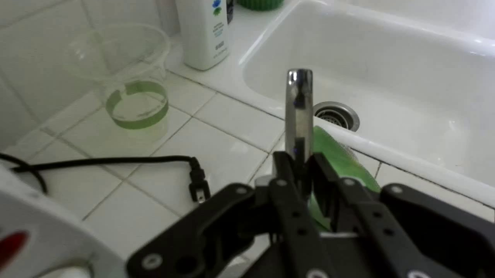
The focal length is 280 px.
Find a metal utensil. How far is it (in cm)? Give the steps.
Position in the image: (299, 108)
Endpoints: (299, 68), (299, 164)
Size in the image = 164 - 68 = 96 px
Physical size ≈ 5.5 cm
Distance = focal length · physical size / size in the image = 280 · 5.5 / 96 = 16.0 cm
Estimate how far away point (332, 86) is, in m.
0.708
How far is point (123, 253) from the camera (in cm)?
25.2
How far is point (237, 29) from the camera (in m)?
0.509
